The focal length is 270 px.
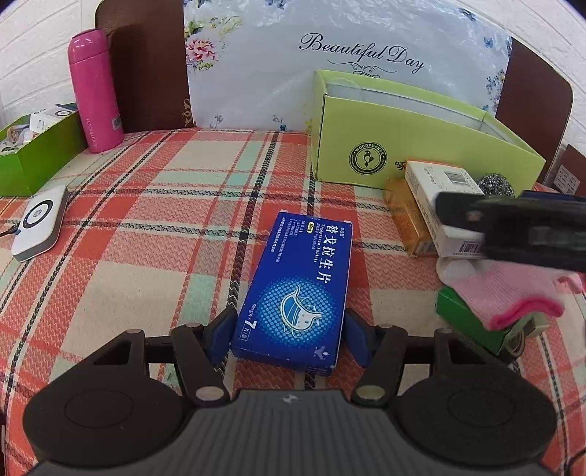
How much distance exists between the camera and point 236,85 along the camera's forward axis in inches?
12.68

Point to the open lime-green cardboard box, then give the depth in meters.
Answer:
[403,146], 0.221 meters

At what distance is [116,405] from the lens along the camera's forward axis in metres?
0.048

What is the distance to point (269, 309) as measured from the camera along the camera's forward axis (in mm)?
135

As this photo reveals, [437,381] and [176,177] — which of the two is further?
[176,177]

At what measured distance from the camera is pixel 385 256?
199 millimetres

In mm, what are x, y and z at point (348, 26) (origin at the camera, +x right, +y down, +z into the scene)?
(76, -282, 255)

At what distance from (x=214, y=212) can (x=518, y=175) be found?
0.326 m

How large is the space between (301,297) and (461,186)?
6.76 inches

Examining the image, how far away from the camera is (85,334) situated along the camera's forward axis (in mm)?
133

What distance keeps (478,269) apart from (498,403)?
137 millimetres

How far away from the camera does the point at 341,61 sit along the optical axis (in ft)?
0.962

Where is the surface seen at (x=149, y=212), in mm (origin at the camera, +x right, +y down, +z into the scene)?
(-122, -31, 215)

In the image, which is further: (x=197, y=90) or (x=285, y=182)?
(x=197, y=90)

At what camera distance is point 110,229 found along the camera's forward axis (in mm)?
198

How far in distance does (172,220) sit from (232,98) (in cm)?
22.6

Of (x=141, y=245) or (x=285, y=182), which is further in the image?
(x=285, y=182)

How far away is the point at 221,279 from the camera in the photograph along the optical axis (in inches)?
6.94

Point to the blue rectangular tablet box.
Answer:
(296, 293)
